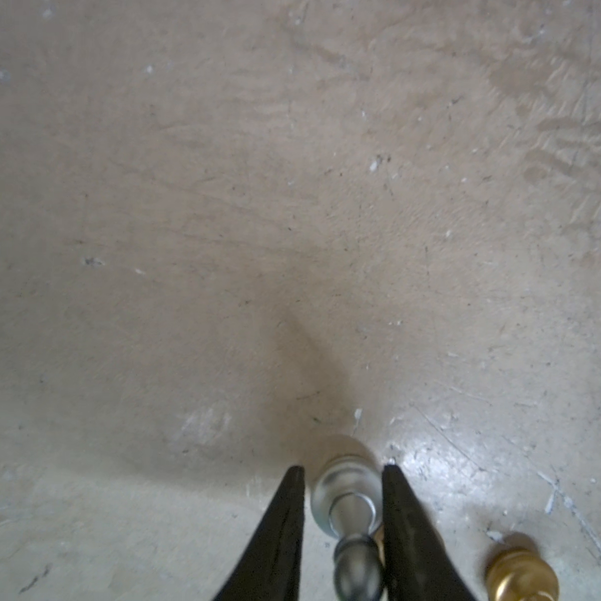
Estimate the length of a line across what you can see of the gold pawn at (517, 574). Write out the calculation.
Physical size ≈ 2.3 cm
Opposite edges: (486, 574), (555, 574)
Apparent size = 555 - 486 = 69 px
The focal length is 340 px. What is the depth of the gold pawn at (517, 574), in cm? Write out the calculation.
Distance = focal length · physical size / apparent size = 340 · 2.3 / 69 = 11.3 cm
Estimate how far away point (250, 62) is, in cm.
10.1
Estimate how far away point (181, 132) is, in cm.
10.1
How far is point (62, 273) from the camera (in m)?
0.102
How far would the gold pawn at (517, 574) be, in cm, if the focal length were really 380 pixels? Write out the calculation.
Distance = focal length · physical size / apparent size = 380 · 2.3 / 69 = 12.7 cm
